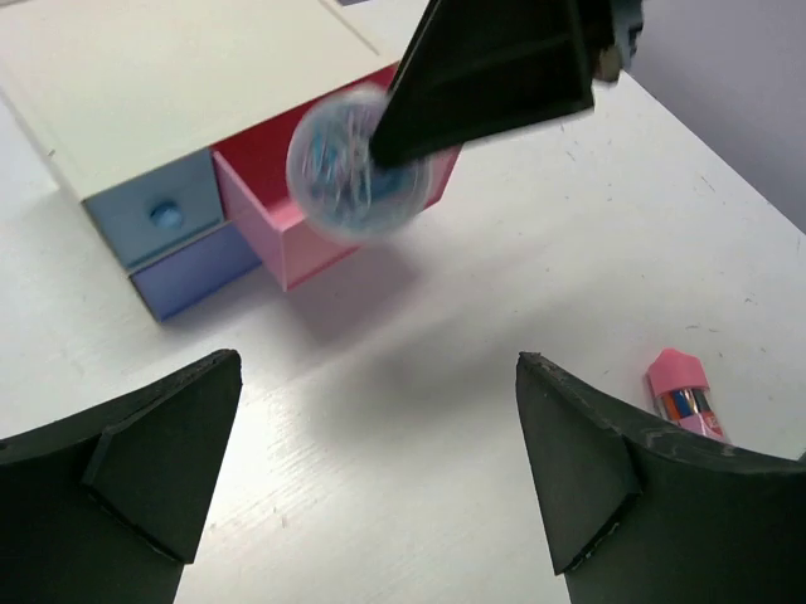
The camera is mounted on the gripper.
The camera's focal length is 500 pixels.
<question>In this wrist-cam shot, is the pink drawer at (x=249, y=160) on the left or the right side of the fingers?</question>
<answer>Left</answer>
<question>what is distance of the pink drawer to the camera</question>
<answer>Around 12.8 in</answer>
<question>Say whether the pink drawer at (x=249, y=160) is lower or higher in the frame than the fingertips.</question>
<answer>Higher</answer>
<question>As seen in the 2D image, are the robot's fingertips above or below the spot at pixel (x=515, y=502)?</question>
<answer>Above</answer>
